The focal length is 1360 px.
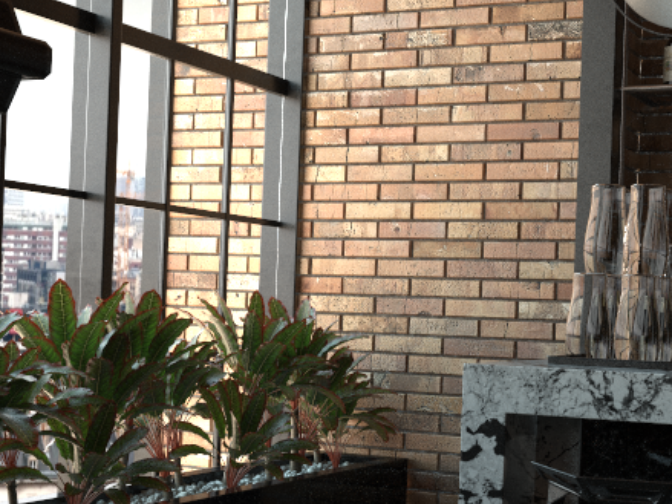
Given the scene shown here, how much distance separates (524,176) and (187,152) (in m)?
1.21

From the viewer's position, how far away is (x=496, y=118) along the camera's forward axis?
196 inches

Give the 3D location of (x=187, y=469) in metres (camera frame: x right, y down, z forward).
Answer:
(-0.53, 0.77, 4.80)

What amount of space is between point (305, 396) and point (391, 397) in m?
0.51

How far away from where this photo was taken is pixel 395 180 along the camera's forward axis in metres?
5.16

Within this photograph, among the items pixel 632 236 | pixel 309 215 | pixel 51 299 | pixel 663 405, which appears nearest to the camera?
pixel 663 405

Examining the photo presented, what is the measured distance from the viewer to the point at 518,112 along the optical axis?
4950 mm

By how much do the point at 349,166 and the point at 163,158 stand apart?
2.90ft

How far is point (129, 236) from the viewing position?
448 centimetres

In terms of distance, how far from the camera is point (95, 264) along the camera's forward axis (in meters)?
4.23

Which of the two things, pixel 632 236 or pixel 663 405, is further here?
pixel 632 236

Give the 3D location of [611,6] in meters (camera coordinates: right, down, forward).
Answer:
(0.97, -0.86, 4.80)

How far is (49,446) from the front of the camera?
4126 millimetres

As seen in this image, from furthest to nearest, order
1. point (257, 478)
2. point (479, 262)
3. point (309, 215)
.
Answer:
point (309, 215), point (479, 262), point (257, 478)

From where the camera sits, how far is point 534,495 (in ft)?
9.98

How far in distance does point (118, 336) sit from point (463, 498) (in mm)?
1143

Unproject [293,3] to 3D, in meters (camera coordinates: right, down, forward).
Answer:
(-0.17, -0.97, 5.38)

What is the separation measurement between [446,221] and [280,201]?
2.27ft

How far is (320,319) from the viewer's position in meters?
5.28

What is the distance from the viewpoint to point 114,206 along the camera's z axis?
427 centimetres

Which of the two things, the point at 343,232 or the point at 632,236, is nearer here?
the point at 632,236

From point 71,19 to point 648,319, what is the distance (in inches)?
82.0
